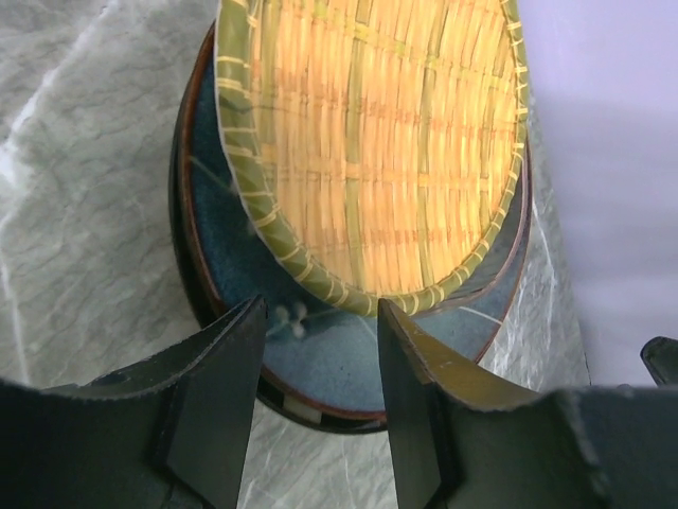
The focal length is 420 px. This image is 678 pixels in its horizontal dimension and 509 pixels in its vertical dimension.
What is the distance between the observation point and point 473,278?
22.0 centimetres

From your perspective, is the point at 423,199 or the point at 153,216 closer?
the point at 153,216

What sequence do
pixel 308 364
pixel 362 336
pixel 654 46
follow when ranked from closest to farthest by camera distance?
pixel 308 364 → pixel 362 336 → pixel 654 46

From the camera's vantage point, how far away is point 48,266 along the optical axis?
0.150m

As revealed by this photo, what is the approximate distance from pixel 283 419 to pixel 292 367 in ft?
0.209

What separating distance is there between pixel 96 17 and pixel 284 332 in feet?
0.464

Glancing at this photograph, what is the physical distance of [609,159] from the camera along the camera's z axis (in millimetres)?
374

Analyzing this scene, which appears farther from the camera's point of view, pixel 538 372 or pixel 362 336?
pixel 538 372

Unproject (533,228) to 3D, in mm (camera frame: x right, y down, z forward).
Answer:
(171, -25, 360)

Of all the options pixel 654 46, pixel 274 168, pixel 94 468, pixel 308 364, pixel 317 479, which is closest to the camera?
pixel 94 468

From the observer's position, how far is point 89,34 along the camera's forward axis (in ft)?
0.512

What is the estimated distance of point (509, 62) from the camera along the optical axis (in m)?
0.215

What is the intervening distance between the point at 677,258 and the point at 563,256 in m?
0.096

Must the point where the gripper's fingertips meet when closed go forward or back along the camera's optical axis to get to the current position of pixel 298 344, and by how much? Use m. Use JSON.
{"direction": "forward", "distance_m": 0.020}

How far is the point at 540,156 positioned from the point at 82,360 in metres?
0.370

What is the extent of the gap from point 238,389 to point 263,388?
4.9 cm

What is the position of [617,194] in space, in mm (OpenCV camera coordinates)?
(261, -58, 383)

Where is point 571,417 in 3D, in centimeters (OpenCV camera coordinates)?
(1.8, 1.3, 3.2)

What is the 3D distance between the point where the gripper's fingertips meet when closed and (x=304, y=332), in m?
0.030

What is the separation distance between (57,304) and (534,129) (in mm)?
366

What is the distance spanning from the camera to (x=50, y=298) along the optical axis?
15.1 centimetres

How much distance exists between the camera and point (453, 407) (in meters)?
0.053

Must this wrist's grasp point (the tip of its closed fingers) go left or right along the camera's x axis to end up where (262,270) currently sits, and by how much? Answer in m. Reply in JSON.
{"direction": "left", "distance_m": 0.023}

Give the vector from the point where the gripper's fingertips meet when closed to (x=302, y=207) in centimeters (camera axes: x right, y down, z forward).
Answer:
(-0.7, -3.6, 0.1)

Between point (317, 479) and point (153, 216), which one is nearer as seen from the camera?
point (153, 216)

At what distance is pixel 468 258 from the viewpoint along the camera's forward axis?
0.214 meters

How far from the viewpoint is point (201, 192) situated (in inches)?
5.35
